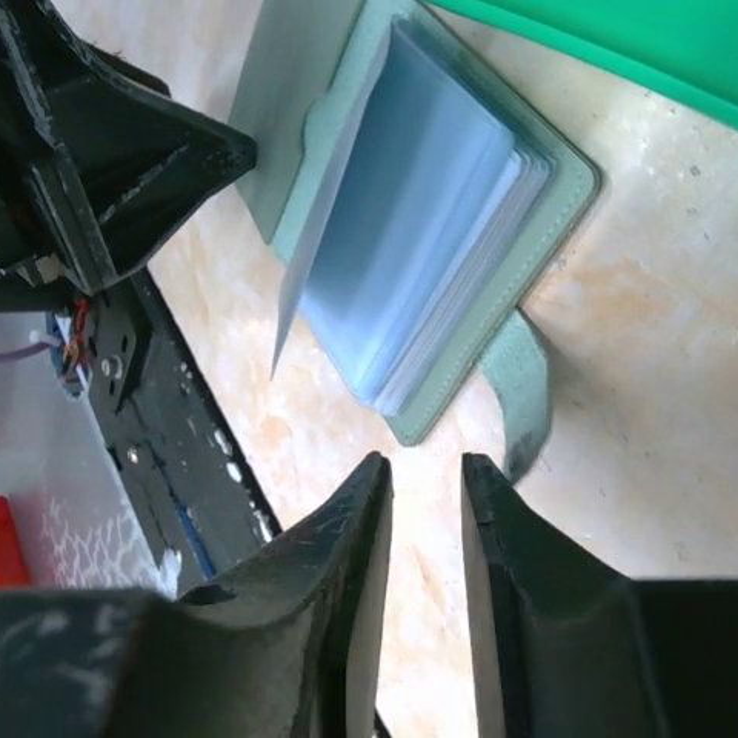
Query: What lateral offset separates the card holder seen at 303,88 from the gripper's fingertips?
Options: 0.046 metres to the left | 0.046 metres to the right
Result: 0.046 metres to the left
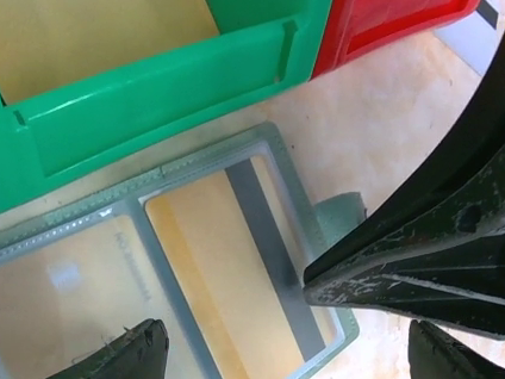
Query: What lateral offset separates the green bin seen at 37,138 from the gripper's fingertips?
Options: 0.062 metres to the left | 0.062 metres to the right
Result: 0.062 metres to the left
